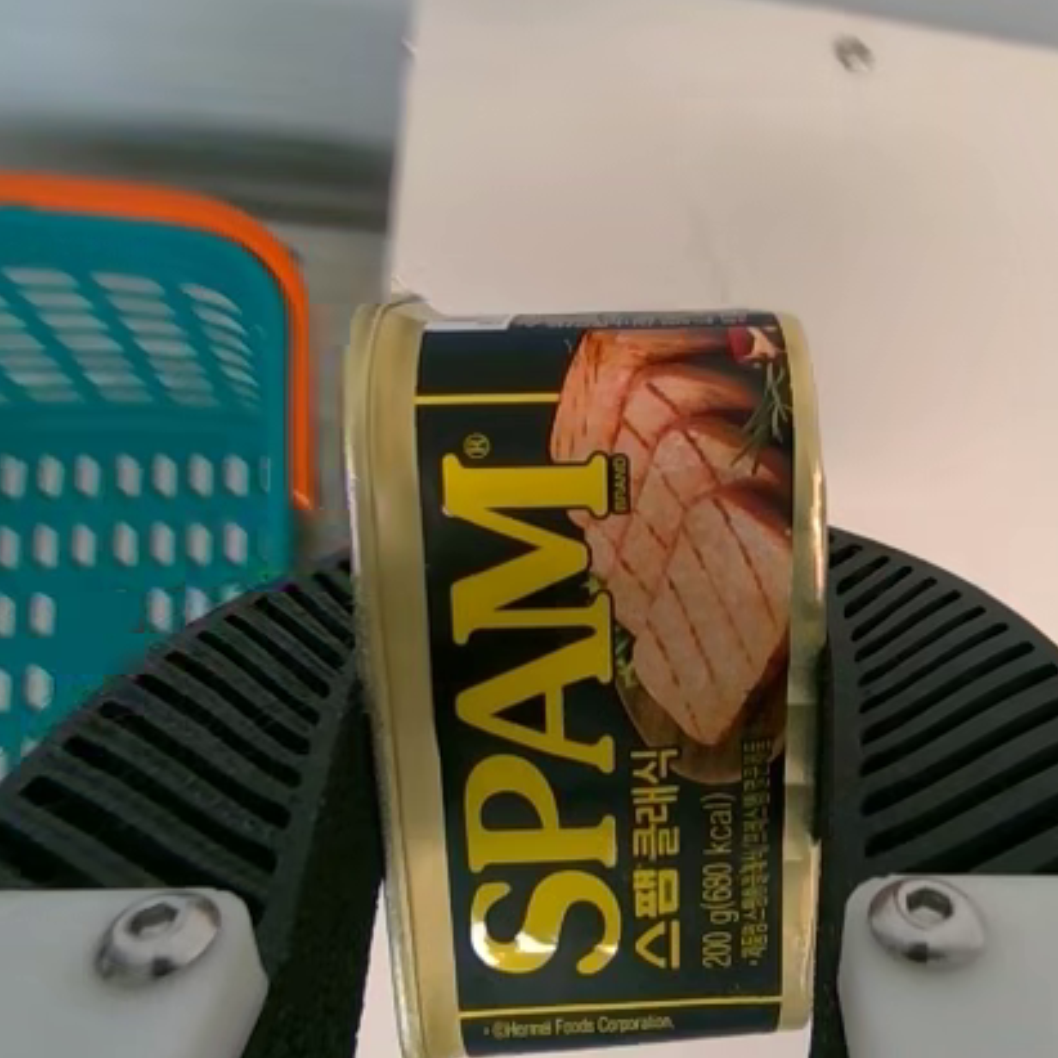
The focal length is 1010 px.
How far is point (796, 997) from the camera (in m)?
0.112
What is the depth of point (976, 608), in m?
0.108
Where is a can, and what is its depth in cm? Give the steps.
Pixel: (585, 492)
Edge pixels: (573, 317), (627, 1041)
Size in pixels = √((627 − 573)² + (1041 − 317)²) = 726 px
Actual size ≈ 7.9 cm
Distance = focal length × actual size ÷ size in pixels = 1010 × 7.9 ÷ 726 = 11.0 cm
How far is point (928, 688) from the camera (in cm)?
9.8
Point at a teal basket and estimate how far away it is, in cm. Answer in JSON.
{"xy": [70, 377], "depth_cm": 48.4}
